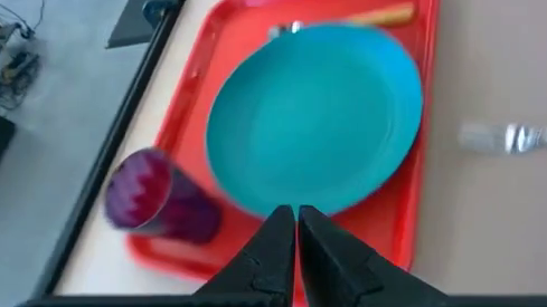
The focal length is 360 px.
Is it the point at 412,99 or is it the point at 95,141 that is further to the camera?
the point at 95,141

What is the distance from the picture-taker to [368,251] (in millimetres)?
75

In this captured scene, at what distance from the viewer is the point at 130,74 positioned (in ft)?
7.16

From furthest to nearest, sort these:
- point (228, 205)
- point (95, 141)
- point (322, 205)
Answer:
point (95, 141) → point (228, 205) → point (322, 205)

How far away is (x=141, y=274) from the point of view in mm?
450

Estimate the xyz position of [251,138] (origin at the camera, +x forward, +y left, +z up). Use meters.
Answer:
(0.447, 0.028, 0.018)

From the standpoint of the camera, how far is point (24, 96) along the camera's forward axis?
8.607ft

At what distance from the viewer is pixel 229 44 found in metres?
0.57

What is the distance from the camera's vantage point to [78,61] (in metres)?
2.51

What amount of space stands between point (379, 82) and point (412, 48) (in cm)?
6.6

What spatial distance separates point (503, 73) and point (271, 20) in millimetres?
319

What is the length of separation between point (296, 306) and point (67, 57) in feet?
9.41

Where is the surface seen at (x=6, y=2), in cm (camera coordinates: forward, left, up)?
(329.9, 250.2, 141.4)

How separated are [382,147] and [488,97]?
11.8 cm

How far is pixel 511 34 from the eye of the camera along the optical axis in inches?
15.30

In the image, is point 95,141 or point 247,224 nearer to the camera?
point 247,224

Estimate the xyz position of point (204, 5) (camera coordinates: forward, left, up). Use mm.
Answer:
(649, 125, 267)

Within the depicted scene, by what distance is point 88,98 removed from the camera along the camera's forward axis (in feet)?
7.40

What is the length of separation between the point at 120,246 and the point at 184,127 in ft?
0.61

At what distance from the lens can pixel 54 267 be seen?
0.51m

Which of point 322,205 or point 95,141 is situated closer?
point 322,205

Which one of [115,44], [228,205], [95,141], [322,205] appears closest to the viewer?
[322,205]

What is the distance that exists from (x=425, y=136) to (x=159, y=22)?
0.52 metres
